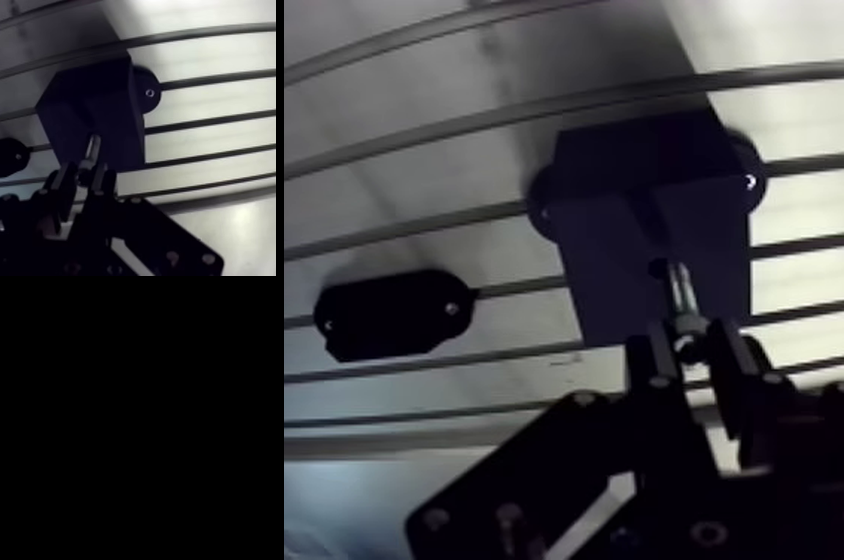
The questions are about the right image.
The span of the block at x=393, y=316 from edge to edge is 4.5 cm.
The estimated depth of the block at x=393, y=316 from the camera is 31.1 cm.
